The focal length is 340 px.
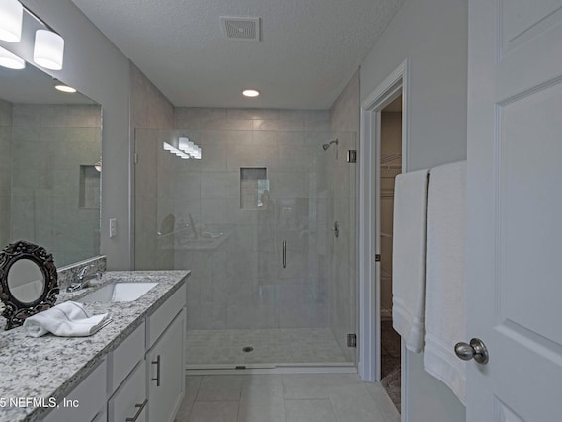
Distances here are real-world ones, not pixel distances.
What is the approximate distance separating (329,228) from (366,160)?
2.99 feet

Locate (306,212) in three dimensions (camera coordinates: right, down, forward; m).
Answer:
(0.25, 0.02, 3.29)

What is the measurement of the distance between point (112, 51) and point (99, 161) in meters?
0.79

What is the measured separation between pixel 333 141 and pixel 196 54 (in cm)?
137

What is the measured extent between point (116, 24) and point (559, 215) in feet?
7.87

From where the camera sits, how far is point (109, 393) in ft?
3.91

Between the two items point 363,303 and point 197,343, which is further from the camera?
point 197,343

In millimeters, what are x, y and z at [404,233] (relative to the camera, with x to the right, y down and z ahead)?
(597, 110, 1614)

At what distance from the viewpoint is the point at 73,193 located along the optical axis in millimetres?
1911

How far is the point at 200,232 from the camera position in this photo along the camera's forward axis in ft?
10.8

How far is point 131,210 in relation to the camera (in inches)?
104

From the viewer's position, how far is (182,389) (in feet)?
7.12

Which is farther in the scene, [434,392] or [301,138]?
[301,138]

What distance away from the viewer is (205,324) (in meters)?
3.38

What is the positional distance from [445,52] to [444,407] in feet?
5.00

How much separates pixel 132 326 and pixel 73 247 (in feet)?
2.85

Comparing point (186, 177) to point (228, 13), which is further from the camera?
point (186, 177)

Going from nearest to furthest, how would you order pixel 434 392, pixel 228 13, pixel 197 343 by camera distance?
pixel 434 392, pixel 228 13, pixel 197 343

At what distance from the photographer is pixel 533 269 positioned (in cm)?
74

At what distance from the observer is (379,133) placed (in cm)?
260

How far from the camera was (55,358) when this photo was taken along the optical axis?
1.01m

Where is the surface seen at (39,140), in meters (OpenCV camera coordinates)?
(-1.17, -0.34, 1.65)

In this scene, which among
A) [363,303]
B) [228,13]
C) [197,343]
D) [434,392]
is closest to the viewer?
[434,392]
